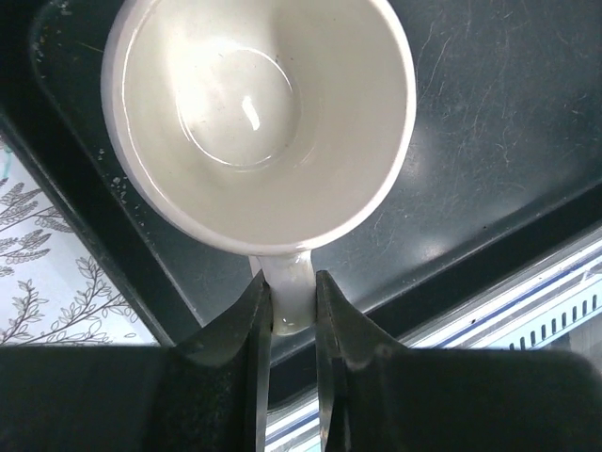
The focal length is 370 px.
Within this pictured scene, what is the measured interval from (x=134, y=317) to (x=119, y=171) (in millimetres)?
79

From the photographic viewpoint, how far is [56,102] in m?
0.147

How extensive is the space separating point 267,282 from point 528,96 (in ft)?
0.664

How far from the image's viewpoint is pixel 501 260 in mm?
243

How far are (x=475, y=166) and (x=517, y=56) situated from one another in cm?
6.5

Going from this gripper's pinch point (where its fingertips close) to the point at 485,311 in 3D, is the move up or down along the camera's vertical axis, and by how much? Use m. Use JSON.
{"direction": "down", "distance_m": 0.043}

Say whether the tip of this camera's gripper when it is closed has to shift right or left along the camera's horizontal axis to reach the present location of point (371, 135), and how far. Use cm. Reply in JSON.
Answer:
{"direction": "right", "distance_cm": 2.5}

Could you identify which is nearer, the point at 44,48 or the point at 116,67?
the point at 116,67

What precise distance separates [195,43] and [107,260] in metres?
0.094

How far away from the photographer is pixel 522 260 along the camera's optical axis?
240mm

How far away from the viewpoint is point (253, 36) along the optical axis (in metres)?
0.130

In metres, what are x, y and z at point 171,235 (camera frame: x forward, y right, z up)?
(0.183, -0.066, -0.002)

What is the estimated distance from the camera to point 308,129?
0.144m

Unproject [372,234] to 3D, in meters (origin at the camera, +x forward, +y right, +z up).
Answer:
(0.220, 0.041, -0.002)

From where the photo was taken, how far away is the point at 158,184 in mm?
93

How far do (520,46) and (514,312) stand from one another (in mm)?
193

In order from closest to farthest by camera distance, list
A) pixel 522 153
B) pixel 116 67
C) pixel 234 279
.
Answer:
1. pixel 116 67
2. pixel 234 279
3. pixel 522 153

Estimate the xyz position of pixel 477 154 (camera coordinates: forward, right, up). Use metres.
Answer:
(0.223, 0.107, 0.047)

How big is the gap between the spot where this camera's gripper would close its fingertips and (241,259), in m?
0.058

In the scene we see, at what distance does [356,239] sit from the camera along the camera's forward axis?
0.217m

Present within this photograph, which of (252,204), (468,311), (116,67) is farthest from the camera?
(468,311)

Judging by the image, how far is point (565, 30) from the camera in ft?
0.692

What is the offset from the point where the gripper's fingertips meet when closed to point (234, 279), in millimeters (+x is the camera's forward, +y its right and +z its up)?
(53, -34, -8)

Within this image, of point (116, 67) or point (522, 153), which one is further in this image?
point (522, 153)

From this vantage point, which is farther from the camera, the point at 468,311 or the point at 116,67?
the point at 468,311

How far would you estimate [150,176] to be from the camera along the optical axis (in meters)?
0.091

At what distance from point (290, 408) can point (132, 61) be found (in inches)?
8.23
